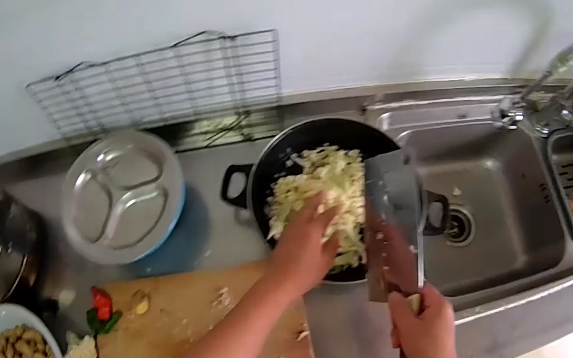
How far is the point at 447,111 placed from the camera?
0.749 m

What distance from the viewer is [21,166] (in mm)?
691

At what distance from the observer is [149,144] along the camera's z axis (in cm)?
59.4

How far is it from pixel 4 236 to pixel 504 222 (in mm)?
1018

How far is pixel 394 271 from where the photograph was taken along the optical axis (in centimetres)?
45.2

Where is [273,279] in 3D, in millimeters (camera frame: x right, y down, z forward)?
(-16, 118, 441)

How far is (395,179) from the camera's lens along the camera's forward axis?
0.457 m

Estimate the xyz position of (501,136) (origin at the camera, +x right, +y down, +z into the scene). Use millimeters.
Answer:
(528, -110, 833)

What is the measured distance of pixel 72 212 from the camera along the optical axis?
0.564 m

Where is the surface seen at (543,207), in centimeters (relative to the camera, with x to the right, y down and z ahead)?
(60.4, 6.1, 75.4)

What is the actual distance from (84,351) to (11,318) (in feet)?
0.538

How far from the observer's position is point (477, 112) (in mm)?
731

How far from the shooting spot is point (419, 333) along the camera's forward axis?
374 millimetres

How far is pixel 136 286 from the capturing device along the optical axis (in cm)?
59.5
